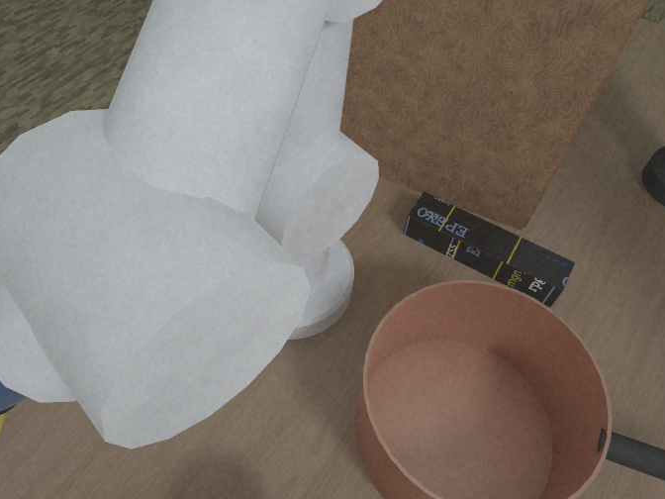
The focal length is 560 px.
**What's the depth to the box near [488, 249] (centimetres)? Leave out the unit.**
62.8

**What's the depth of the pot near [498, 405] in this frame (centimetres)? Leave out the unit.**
56.1

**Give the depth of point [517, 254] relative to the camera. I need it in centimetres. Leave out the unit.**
62.5

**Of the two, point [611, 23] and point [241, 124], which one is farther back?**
point [611, 23]

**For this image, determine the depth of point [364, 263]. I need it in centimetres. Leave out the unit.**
65.5

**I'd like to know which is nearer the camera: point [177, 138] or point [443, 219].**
point [177, 138]

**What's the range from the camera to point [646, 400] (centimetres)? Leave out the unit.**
57.6

